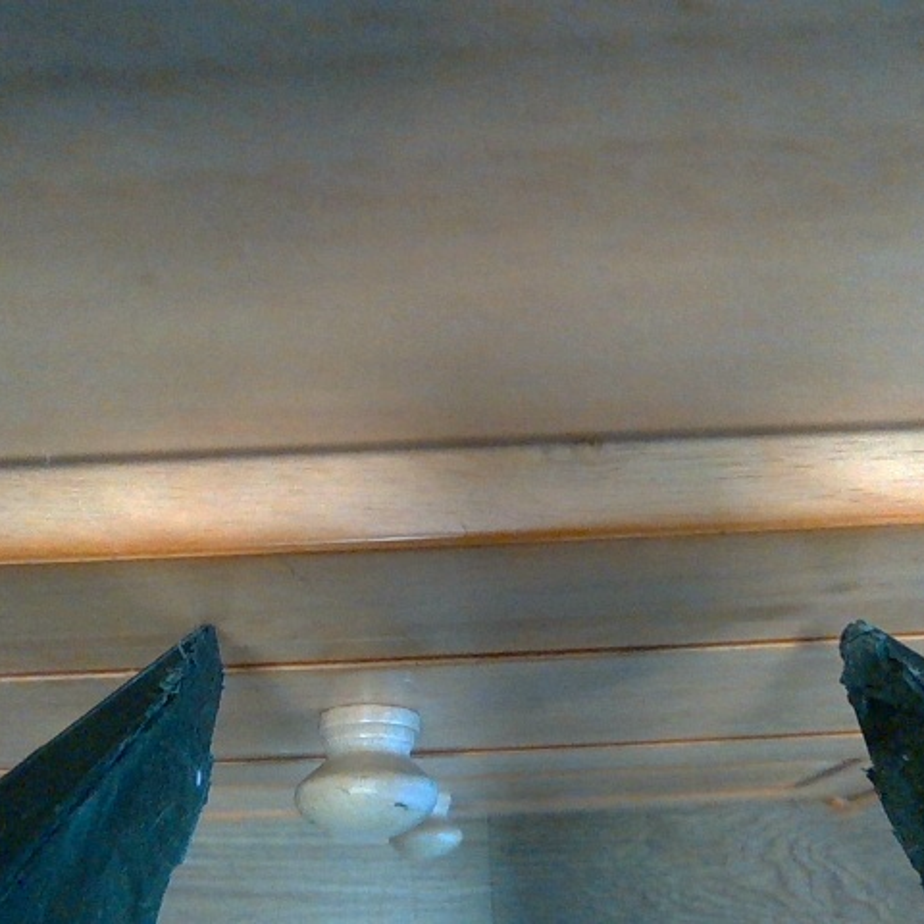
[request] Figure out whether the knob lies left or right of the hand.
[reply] Left.
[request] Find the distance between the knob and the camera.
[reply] 114 mm.
